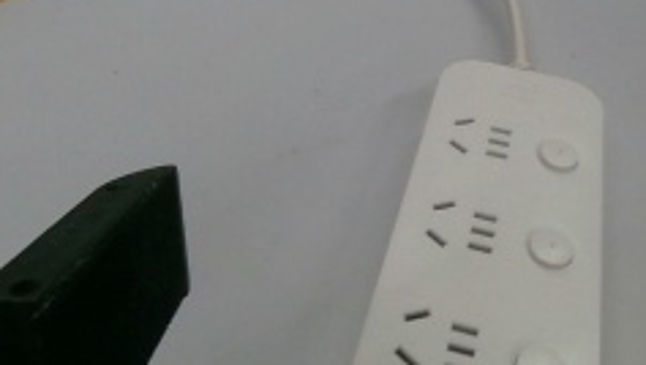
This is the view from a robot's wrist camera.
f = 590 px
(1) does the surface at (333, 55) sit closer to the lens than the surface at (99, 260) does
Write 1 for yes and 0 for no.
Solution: 0
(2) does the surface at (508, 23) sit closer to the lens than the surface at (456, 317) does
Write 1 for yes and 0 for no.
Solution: 0
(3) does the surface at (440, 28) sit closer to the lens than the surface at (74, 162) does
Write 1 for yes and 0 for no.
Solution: 0
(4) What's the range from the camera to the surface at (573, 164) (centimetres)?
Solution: About 20.5 cm
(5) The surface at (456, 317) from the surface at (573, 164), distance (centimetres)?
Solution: About 7.6 cm
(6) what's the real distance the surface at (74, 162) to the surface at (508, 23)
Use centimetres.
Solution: About 22.4 cm
